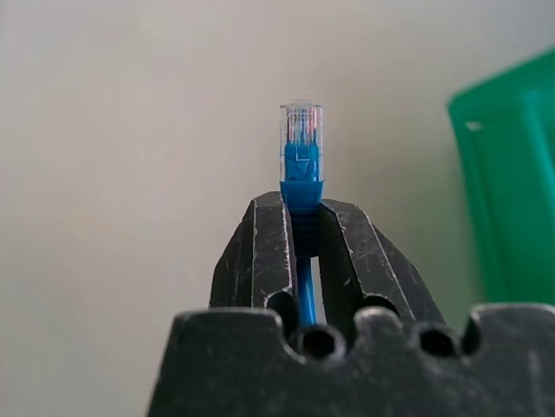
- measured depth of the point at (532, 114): 13 cm
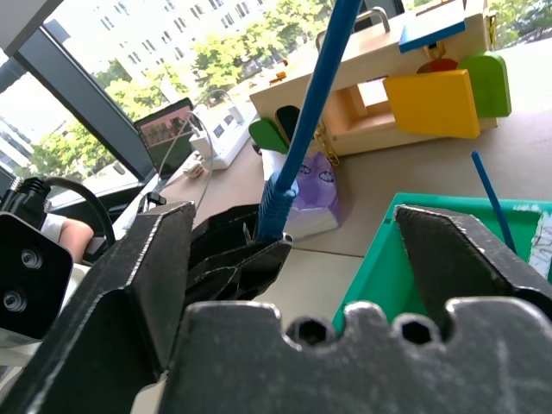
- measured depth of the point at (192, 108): 103 cm
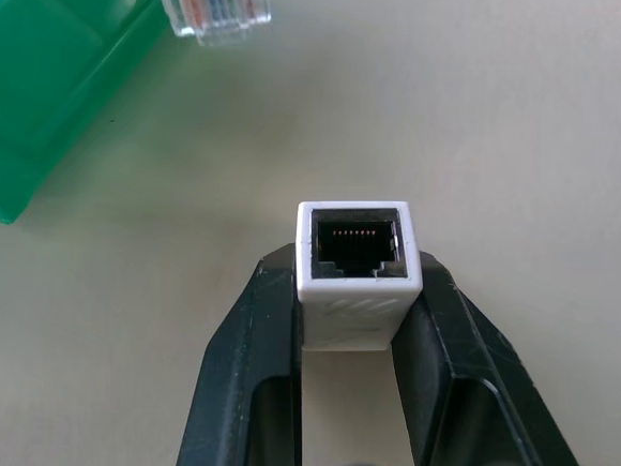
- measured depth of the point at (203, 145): 12 cm
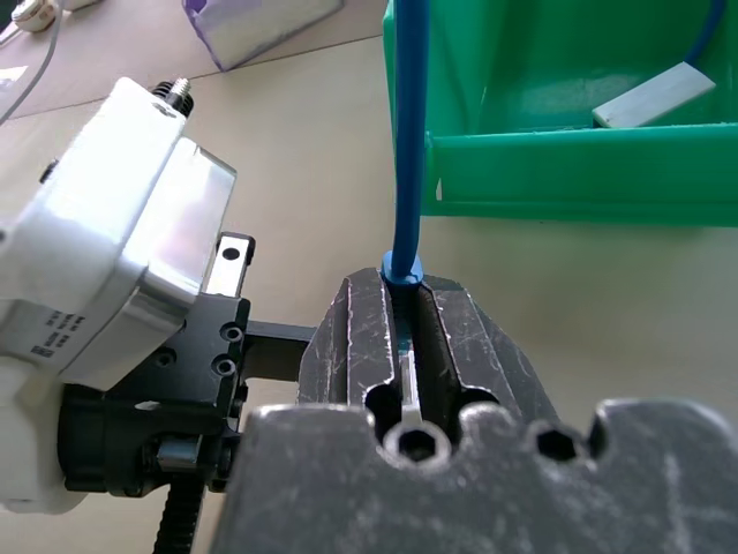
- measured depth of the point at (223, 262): 14 cm
